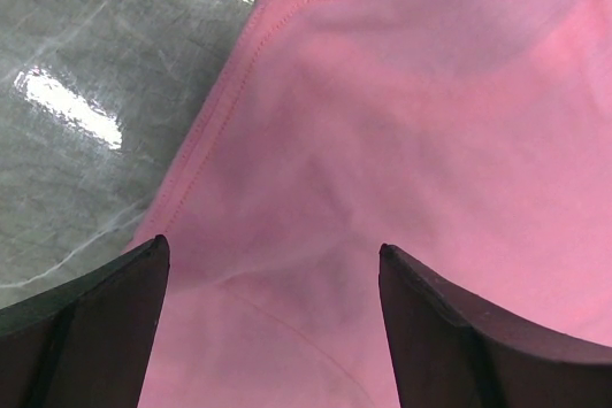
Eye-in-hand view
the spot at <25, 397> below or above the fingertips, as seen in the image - Below.
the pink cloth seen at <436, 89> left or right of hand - Right.
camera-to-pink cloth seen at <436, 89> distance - 18.6cm.
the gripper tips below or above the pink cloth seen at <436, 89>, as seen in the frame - Below.
